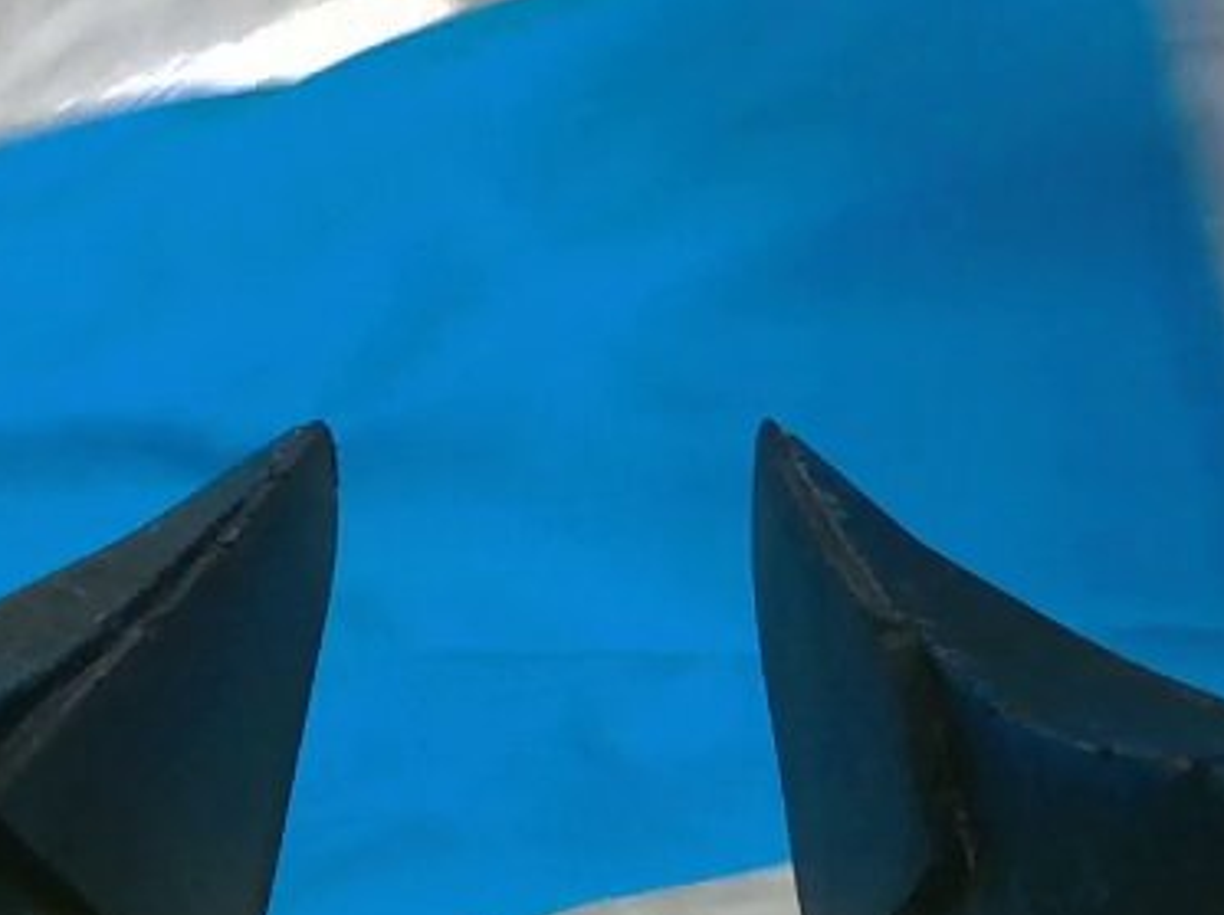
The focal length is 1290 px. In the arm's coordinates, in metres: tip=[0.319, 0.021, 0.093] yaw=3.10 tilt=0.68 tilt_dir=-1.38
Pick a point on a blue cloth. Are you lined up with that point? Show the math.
Blue cloth: at (838, 175)
Spot straight below the gripper: (645, 303)
Error right in the image ≈ 0.033 m
Error up in the image ≈ 0.023 m
Image right, in the arm's axes = (cos(yaw), sin(yaw)) = (cos(3.10), sin(3.10)) = (-0.999, 0.042)
Image up, in the arm's axes = (-sin(yaw), cos(yaw)) = (-0.042, -0.999)
Move = error right × image right + error up × image up = 0.033 × (-0.999, 0.042) + 0.023 × (-0.042, -0.999) = (-0.034, -0.022) m
Goal = tip + move = (0.319, 0.021) + (-0.034, -0.022) = (0.285, -0.001) m
Distance to move = √((-0.034)² + (-0.022)²) = 0.040 m
Lined up (within 0.02 m)? 0.040 ≥ 0.02, so no
